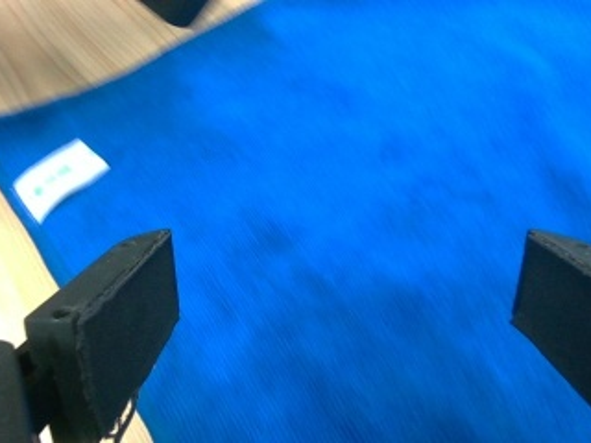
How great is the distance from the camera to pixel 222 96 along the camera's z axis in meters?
0.192

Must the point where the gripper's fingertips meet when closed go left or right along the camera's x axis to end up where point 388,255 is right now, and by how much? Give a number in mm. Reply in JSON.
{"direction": "right", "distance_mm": 21}

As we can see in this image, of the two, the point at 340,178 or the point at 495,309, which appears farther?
the point at 340,178

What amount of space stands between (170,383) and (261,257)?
2.02 inches

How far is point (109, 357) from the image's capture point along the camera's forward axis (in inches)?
2.67

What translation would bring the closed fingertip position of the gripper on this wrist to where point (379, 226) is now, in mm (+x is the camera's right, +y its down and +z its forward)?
(19, -5, 41)

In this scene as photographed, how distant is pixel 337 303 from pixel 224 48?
14.7cm

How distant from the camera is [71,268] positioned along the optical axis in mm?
154

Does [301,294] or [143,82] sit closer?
[301,294]

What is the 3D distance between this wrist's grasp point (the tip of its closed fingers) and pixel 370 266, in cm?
3.8

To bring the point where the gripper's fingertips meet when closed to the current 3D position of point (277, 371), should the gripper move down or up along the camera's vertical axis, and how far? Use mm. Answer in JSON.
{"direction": "down", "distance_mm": 42}

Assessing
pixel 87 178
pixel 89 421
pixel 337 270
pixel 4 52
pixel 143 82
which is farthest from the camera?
pixel 4 52

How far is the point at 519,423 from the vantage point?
11.8 centimetres

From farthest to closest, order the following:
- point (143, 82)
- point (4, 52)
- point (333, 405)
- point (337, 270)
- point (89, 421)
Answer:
point (4, 52) > point (143, 82) > point (337, 270) > point (333, 405) > point (89, 421)

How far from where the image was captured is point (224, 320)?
0.458 feet

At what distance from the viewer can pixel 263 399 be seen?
0.416 feet

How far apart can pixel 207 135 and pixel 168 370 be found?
0.325 feet

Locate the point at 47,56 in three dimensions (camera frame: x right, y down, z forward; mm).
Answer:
(-133, -88, 218)

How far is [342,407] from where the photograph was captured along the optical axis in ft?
0.407

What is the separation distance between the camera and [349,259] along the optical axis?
0.147m

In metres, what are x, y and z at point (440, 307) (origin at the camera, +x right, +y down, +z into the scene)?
(0.050, 0.030, 0.137)

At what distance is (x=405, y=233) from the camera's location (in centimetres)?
15.1

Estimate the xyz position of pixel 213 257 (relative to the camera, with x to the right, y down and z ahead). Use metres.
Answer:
(-0.030, 0.013, 0.151)

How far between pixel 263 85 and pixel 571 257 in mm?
156

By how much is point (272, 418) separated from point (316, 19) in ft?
0.644

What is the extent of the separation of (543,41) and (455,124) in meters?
0.078

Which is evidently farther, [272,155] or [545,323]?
[272,155]
